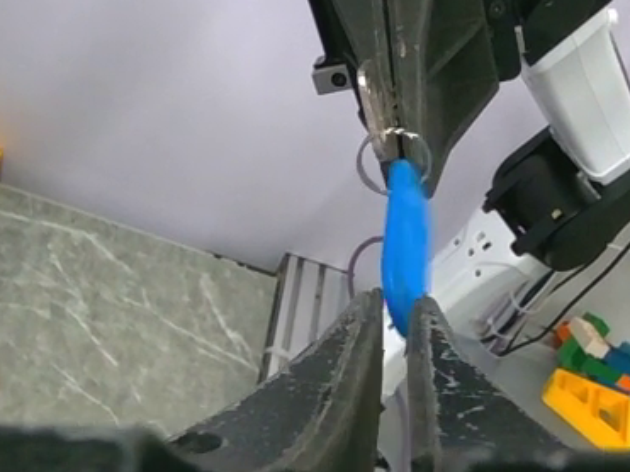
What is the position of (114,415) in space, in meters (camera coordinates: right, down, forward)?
(-0.181, 0.165, 0.712)

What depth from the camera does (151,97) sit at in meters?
0.83

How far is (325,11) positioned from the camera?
26.3 centimetres

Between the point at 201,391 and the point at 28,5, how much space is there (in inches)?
16.64

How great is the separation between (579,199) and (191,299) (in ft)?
1.54

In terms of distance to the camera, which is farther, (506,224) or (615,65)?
(506,224)

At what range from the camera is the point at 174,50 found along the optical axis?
790mm

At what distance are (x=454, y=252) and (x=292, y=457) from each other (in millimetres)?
532

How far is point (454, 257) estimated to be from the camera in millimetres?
589

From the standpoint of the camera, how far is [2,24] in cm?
79.0

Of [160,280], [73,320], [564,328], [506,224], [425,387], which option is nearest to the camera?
[425,387]

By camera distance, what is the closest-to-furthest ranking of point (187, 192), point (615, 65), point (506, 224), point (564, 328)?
point (615, 65) < point (506, 224) < point (187, 192) < point (564, 328)

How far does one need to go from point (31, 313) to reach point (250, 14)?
365 millimetres

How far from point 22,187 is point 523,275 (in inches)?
24.30

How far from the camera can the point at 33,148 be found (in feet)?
2.90

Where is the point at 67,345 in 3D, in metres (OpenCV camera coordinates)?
(-0.234, 0.105, 0.750)

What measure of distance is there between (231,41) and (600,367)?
0.62m

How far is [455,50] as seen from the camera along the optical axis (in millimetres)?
227

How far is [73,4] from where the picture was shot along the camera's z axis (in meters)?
0.77

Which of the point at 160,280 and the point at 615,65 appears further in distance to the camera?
the point at 160,280

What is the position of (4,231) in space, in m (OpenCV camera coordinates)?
(-0.321, -0.005, 0.823)

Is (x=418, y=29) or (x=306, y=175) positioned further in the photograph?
(x=306, y=175)

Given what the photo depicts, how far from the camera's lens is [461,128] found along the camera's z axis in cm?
22.8
